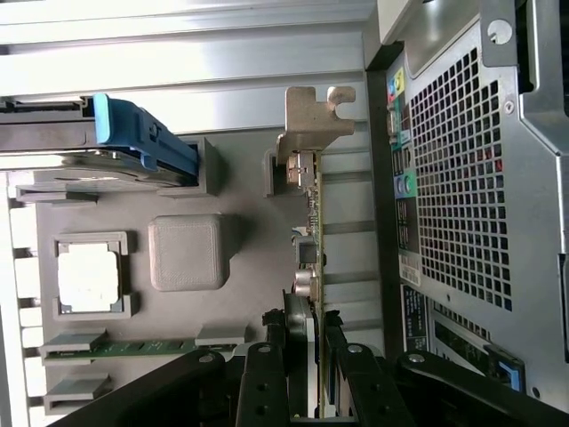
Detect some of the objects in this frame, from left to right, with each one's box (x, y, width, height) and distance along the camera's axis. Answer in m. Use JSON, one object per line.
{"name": "hard drive", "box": [0, 93, 198, 99], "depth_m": 0.112}
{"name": "gray rounded square box", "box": [148, 214, 86, 78], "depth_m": 0.132}
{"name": "metal computer case", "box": [386, 2, 183, 409], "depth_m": 0.147}

